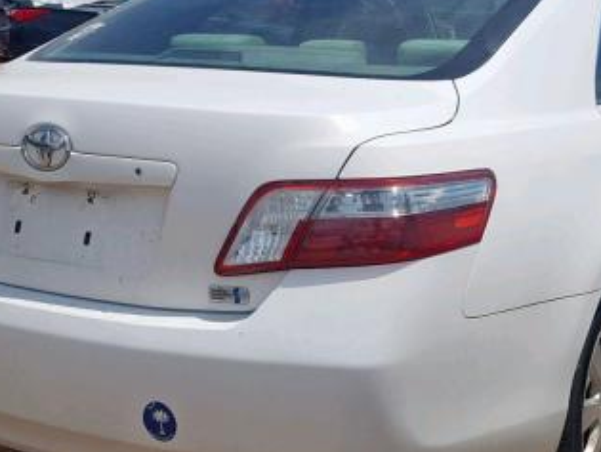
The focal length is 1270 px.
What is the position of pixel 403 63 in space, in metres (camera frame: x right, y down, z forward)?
(0.26, -0.41, 3.23)

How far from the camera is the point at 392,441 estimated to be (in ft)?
8.85

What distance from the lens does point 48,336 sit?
2841mm

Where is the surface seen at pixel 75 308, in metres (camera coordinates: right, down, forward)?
(-0.51, 0.18, 2.86)

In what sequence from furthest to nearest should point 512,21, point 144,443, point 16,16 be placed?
point 16,16 > point 512,21 > point 144,443

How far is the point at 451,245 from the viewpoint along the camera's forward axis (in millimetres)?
2750

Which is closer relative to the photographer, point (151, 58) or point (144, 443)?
point (144, 443)

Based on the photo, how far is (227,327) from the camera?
2695 mm

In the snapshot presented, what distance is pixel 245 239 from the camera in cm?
272

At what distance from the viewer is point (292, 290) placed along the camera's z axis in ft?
8.77

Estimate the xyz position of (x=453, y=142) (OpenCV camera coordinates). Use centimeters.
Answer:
(34, -19, 285)

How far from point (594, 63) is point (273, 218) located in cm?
126

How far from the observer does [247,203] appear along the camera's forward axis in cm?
272

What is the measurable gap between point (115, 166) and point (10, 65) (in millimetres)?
993

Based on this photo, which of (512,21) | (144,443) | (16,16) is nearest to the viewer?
(144,443)

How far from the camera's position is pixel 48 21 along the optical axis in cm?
1480

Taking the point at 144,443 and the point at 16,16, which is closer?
the point at 144,443

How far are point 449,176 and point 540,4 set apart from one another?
86cm

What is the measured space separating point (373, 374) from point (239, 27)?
1385mm

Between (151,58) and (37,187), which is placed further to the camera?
(151,58)

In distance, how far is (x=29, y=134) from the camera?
2939 millimetres

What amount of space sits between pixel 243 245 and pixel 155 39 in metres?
1.16

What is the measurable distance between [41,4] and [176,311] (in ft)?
49.9
